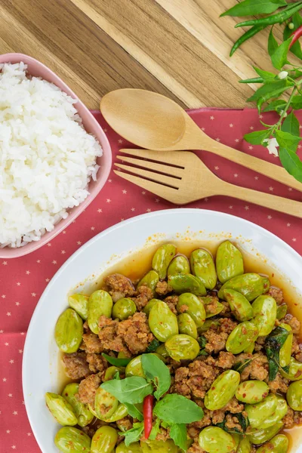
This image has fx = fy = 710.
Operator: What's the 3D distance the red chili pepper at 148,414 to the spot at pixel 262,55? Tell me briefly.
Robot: Just about 28.9 centimetres.
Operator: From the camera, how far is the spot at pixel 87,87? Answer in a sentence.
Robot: I'd estimate 55.7 centimetres.
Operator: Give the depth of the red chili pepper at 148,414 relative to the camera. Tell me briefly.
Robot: 50.7 centimetres or so.
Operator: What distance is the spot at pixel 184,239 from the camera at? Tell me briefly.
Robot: 55.0 centimetres from the camera.
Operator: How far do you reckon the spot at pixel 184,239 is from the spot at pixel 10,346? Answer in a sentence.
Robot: It's about 16.5 centimetres.
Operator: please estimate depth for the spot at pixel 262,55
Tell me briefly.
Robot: About 55.7 centimetres from the camera.
